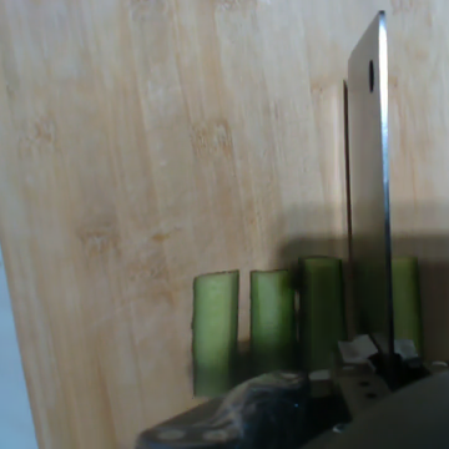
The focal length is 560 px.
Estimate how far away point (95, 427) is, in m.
0.283
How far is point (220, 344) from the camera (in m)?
0.268
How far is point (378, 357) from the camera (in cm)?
16.4
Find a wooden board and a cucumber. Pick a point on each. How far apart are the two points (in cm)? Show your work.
Wooden board: at (159, 104), depth ≈ 26.4 cm
Cucumber: at (213, 324), depth ≈ 26.6 cm
Gap in the image plane ≈ 10.7 cm
Depth gap = 26.6 − 26.4 = 0.2 cm
Total distance = √(gap in the image plane² + depth gap²) = √(10.7² + 0.2²) = 10.7 cm
